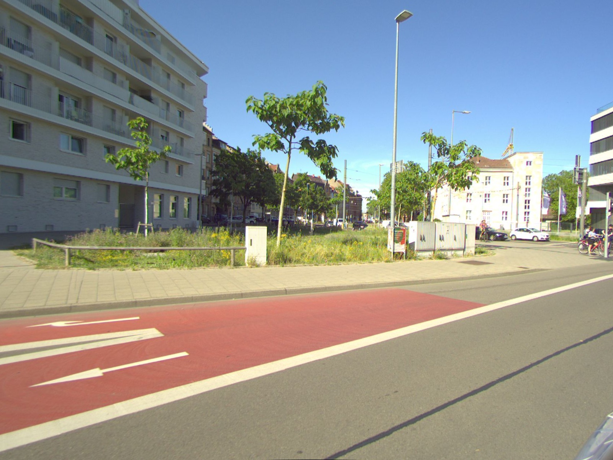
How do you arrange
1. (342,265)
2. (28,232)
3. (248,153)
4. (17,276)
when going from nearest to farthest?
(17,276) < (342,265) < (28,232) < (248,153)

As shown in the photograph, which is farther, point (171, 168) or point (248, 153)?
point (248, 153)

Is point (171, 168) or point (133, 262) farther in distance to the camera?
point (171, 168)

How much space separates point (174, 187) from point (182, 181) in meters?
1.72

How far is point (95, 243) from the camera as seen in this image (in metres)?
11.8

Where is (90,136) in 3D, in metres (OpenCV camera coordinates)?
(-15.68, -6.51, 27.83)

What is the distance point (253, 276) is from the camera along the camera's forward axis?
932 centimetres

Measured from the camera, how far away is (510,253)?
57.7 feet

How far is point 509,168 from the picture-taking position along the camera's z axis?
77480mm

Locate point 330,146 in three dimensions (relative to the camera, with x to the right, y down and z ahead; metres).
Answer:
(0.90, -3.01, 14.18)

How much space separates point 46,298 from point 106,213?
86.5 feet

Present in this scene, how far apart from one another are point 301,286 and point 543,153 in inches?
3272

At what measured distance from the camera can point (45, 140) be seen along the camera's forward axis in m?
24.3

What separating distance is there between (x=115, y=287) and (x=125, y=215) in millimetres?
30722

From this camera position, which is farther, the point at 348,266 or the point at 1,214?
the point at 1,214

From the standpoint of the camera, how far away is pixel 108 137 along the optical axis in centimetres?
2957

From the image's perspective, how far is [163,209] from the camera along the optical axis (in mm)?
38198

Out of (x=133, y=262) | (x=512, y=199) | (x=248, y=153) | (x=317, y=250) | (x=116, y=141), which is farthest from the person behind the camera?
(x=512, y=199)

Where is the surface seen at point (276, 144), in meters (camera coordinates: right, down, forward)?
(-1.12, -3.09, 14.27)

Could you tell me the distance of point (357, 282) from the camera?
9148 millimetres

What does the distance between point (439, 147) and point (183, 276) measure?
15.1m

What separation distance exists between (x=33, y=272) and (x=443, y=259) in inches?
485

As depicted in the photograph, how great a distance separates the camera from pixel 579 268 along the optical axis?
1349 centimetres
